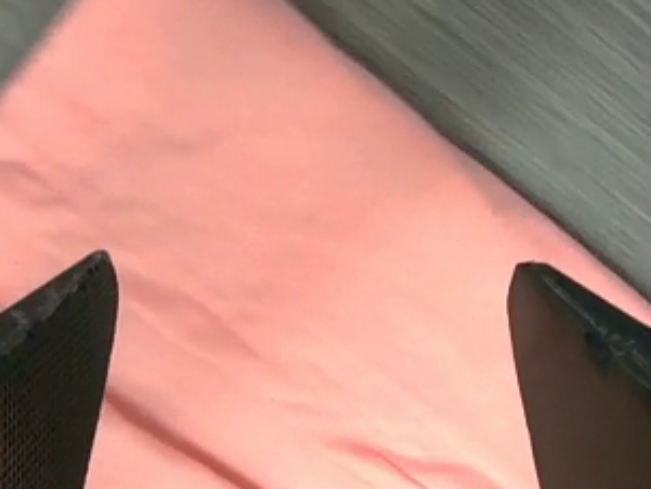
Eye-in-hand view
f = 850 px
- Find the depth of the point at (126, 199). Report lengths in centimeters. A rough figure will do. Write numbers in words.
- Twenty-seven centimetres
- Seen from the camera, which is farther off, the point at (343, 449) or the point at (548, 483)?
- The point at (343, 449)
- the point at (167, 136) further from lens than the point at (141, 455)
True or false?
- False
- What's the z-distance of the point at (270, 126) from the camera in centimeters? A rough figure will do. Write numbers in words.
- Twenty-five centimetres
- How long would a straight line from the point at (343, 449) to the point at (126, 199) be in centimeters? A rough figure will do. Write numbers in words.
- Eleven centimetres
